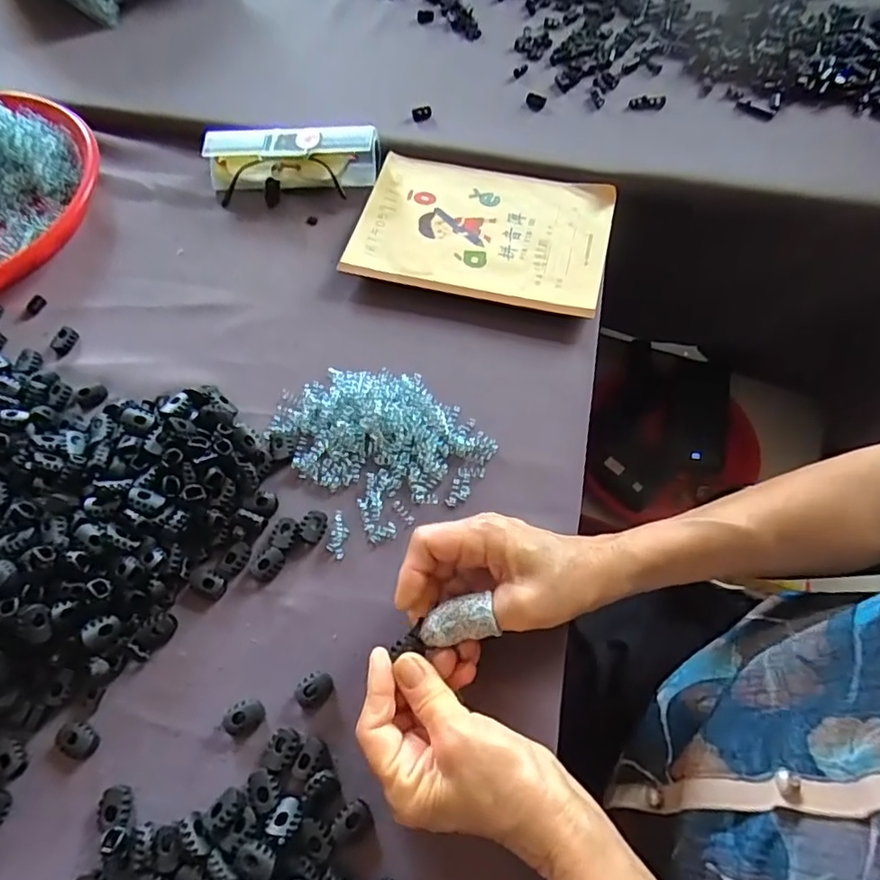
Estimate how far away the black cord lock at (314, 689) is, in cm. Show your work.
Endpoints: (330, 674), (299, 705)
Physical size ≈ 2.6 cm
Size in the image = √((330 - 299)² + (705 - 674)²) = 44 px
Focal length ≈ 580 px
Depth = focal length × physical size / size in the image = 580 × 2.6 / 44 = 34.3 cm
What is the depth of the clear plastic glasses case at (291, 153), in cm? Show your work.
Endpoints: (201, 154), (379, 150)
Physical size ≈ 15.8 cm
Size in the image = √((379 - 201)² + (154 - 150)²) = 178 px
Depth = focal length × physical size / size in the image = 580 × 15.8 / 178 = 51.5 cm
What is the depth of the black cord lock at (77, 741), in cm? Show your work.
Endpoints: (54, 740), (100, 740)
Physical size ≈ 2.6 cm
Size in the image = 100 - 54 = 46 px
Depth = focal length × physical size / size in the image = 580 × 2.6 / 46 = 32.8 cm
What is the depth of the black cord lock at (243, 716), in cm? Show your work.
Endpoints: (222, 718), (264, 718)
Physical size ≈ 2.5 cm
Size in the image = 264 - 222 = 42 px
Depth = focal length × physical size / size in the image = 580 × 2.5 / 42 = 34.5 cm
